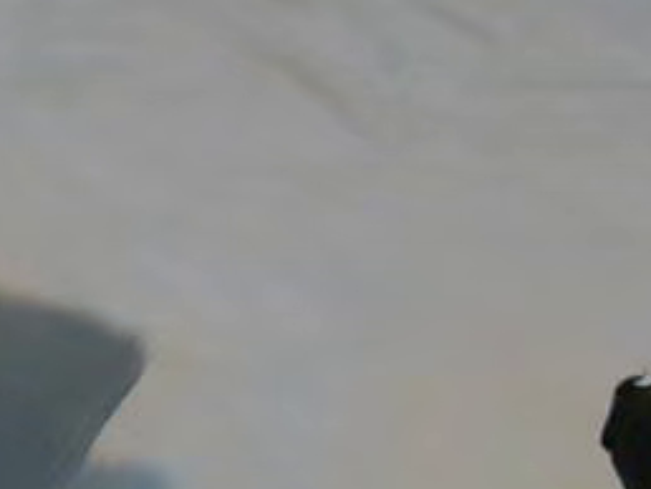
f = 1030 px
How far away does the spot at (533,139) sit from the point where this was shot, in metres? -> 0.523 metres
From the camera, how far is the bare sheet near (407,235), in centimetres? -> 45.4 centimetres
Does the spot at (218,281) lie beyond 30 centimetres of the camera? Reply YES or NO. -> YES
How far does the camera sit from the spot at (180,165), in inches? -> 19.4 inches
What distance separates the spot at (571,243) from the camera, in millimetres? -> 454 millimetres
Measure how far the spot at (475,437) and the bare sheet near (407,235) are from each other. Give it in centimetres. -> 12.1 centimetres
